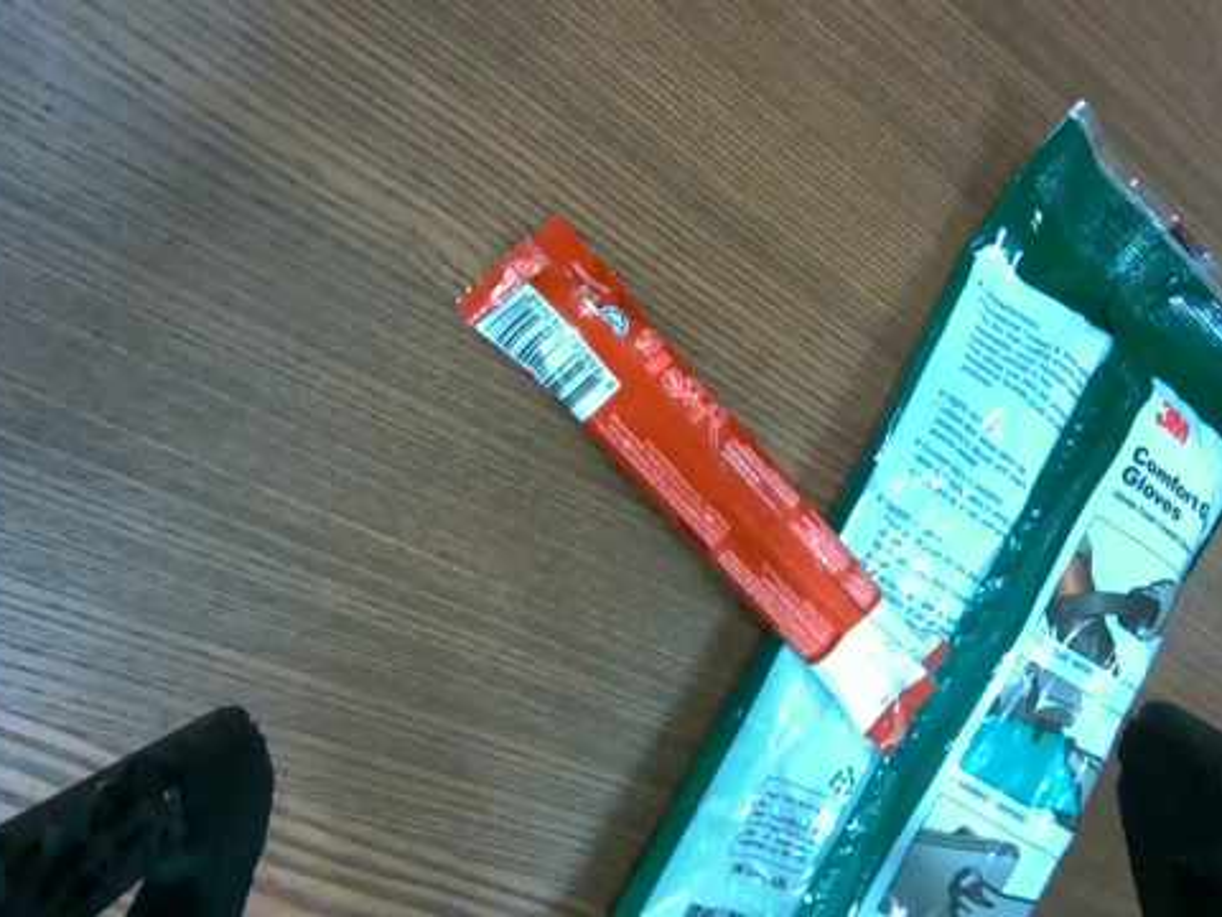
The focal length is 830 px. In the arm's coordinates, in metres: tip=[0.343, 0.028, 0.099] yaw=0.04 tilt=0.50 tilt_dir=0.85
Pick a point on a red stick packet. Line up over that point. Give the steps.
Red stick packet: at (548, 306)
Going straight down, the gripper lands at: (530, 554)
Gap right in the picture ≈ 0.004 m
Gap up in the picture ≈ 0.060 m
Picture right, in the arm's axes = (cos(yaw), sin(yaw)) = (cos(0.04), sin(0.04)) = (0.999, 0.040)
Picture up, in the arm's axes = (-sin(yaw), cos(yaw)) = (-0.040, 0.999)
Move = gap right · picture right + gap up · picture up = 0.004 · (0.999, 0.040) + 0.060 · (-0.040, 0.999) = (0.002, 0.060) m
New position = tip + move = (0.343, 0.028) + (0.002, 0.060) = (0.345, 0.088) m
Length of the move = √(0.002² + 0.060²) = 0.060 m
Lined up already (within 0.02 m)? 0.060 ≥ 0.02, so no
